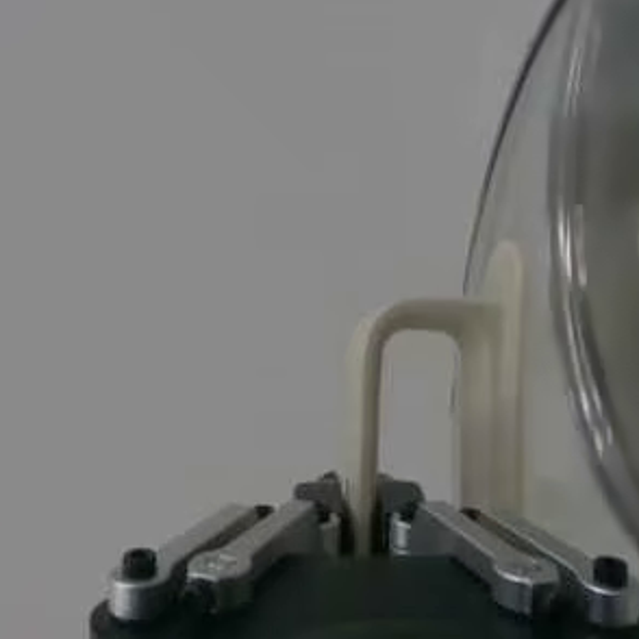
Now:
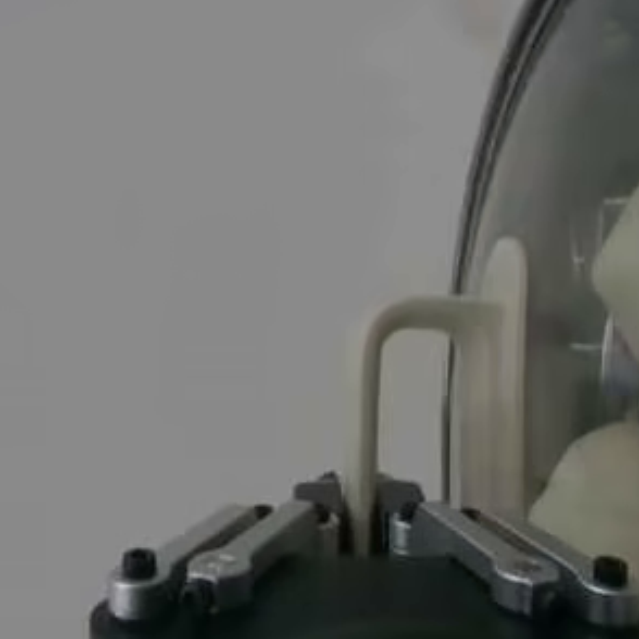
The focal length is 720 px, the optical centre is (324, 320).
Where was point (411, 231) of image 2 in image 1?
[500, 108]
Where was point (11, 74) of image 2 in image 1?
out of view
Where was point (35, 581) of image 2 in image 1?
[148, 441]
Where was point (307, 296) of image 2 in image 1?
[399, 172]
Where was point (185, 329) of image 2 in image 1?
[283, 205]
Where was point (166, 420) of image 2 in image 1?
[266, 291]
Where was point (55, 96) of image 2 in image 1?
out of view
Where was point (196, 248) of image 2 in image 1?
[291, 129]
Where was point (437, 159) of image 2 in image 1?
[525, 38]
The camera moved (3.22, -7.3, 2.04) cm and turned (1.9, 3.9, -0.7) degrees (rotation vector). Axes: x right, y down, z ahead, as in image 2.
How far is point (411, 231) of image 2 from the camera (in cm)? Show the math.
In image 1: (500, 108)
Lens distortion: small
With the camera's turn undone = (500, 108) rotated by (-1.9, -3.9, 0.7) degrees = (450, 138)
Shift in y = 138 - 231 = -93 px
Pixels from centre = 138 - 320 = -182 px
Depth = (focal length · move down - pixels from centre · move ahead) / shift = (720 · (-7.3) - (-182) · 2.04) / (-93) = (-5256 - (-371.28)) / (-93) = -4884.72 / (-93) = 52.5 cm
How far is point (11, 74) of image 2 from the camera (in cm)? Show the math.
In image 1: out of view, so can't triangulate
Depth ≈ 52.9 cm
